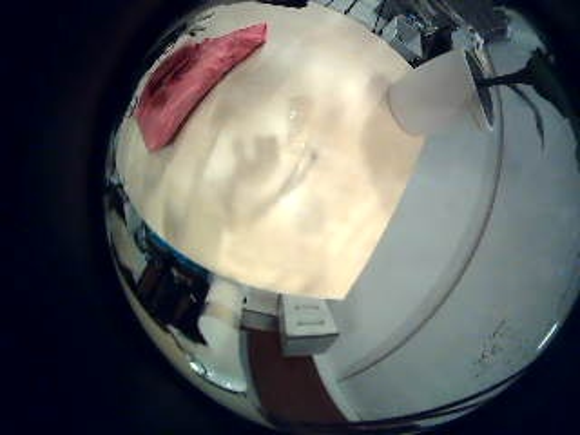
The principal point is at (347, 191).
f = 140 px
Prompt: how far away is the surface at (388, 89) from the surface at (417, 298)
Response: approx 89.7 centimeters

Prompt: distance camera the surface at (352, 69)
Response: About 24.9 centimeters.

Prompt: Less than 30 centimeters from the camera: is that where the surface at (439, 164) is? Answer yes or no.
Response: No

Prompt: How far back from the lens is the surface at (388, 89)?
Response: About 29.2 centimeters from the camera.

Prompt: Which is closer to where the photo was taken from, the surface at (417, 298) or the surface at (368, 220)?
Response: The surface at (368, 220) is closer.

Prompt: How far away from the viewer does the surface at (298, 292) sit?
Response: About 30.5 centimeters from the camera.

